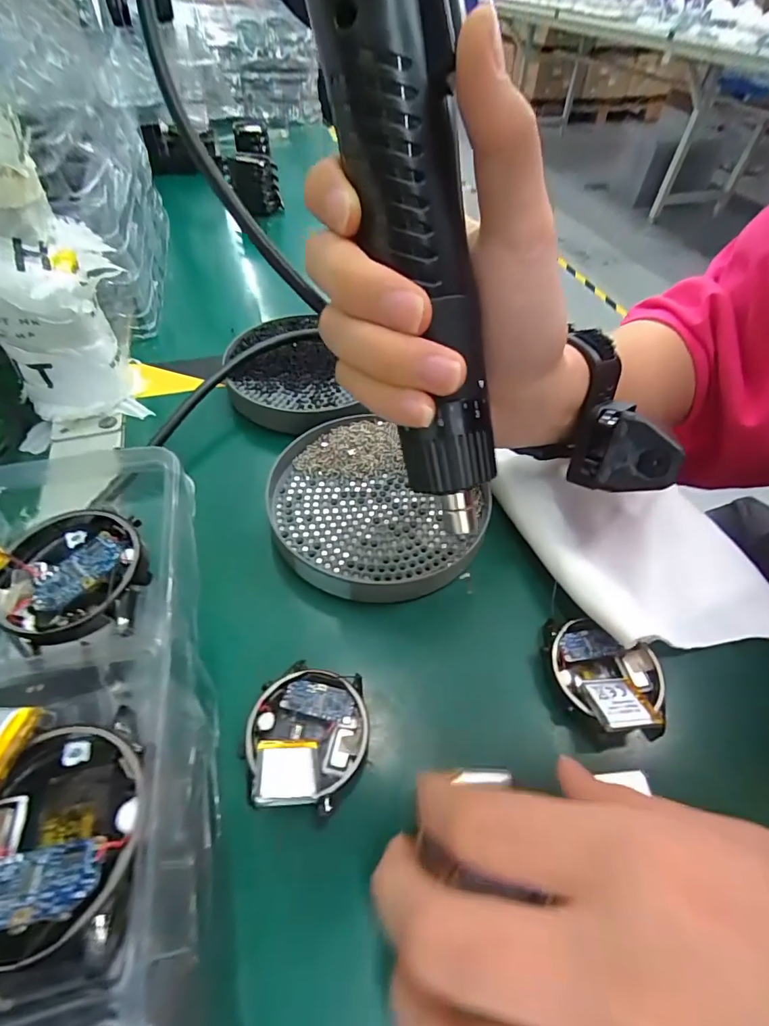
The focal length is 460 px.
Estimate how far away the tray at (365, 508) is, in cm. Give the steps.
Edges: (266, 508), (492, 508)
True size: about 11.8 cm
Size in pixels = 492 - 266 = 226 px
Distance from the camera = focal length * true size / size in pixels = 460 * 11.8 / 226 = 24.0 cm
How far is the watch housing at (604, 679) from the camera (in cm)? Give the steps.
Edges: (544, 645), (665, 698)
True size: about 5.4 cm
Size in pixels = sqrt((665 - 544)^2 + (698 - 645)^2) = 132 px
Distance from the camera = focal length * true size / size in pixels = 460 * 5.4 / 132 = 18.8 cm
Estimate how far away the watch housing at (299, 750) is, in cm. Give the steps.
Edges: (318, 669), (319, 815)
True size: about 5.4 cm
Size in pixels = sqrt((319 - 318)^2 + (815 - 669)^2) = 146 px
Distance from the camera = focal length * true size / size in pixels = 460 * 5.4 / 146 = 17.0 cm
